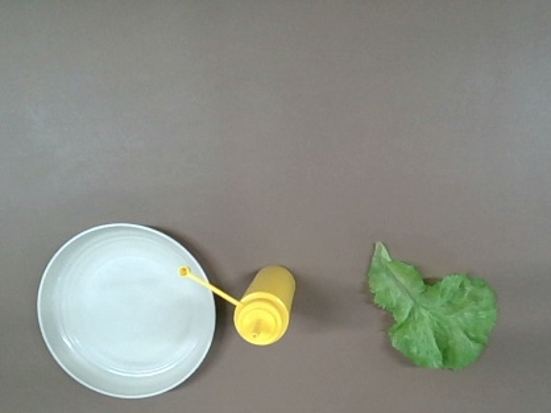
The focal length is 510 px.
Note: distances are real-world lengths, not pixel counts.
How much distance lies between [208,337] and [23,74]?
0.351m

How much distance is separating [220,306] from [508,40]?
0.427 metres

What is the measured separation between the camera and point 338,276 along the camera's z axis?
1.865 feet

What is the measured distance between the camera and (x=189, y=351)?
0.572 metres

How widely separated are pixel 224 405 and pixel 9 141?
384 millimetres

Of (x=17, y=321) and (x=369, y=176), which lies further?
(x=17, y=321)

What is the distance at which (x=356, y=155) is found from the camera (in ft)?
1.835

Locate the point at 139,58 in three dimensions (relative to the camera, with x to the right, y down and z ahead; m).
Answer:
(-0.146, -0.158, 0.573)

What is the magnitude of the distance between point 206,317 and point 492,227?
0.334m

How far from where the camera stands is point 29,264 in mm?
597

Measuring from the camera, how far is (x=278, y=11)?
0.558 metres

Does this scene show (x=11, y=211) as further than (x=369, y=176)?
Yes

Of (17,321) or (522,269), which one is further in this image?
(17,321)

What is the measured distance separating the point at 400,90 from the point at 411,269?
7.65 inches

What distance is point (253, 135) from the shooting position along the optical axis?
567 millimetres

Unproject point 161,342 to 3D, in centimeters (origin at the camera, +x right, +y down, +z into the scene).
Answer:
(-13.0, 15.6, 58.3)

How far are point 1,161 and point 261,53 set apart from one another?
313mm

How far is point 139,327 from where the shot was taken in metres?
0.585

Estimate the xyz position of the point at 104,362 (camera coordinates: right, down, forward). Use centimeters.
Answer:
(-19.6, 17.9, 58.6)

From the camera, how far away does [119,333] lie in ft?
1.925

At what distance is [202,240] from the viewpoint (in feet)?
1.899
